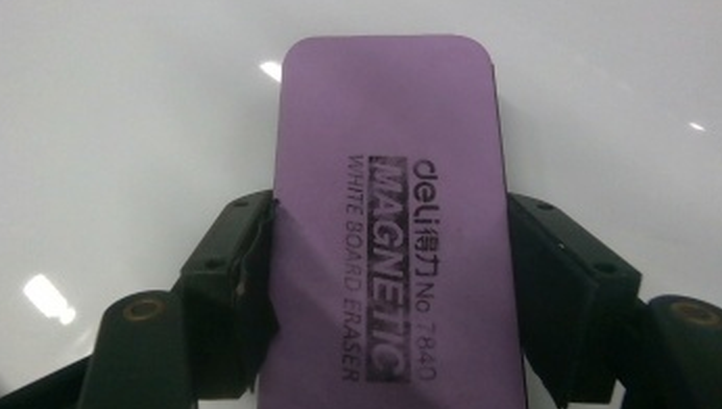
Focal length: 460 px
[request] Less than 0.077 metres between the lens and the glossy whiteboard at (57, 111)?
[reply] No
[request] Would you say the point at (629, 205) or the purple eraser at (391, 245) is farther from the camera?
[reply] The more distant is the point at (629, 205).
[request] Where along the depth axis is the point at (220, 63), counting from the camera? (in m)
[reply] It's about 0.142 metres away.
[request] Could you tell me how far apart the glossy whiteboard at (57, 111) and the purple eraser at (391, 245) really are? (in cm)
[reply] Around 12.0 centimetres, point to point.
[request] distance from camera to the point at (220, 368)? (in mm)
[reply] Looks like 70 millimetres.
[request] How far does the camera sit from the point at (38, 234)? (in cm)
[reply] 12.5 centimetres or so.
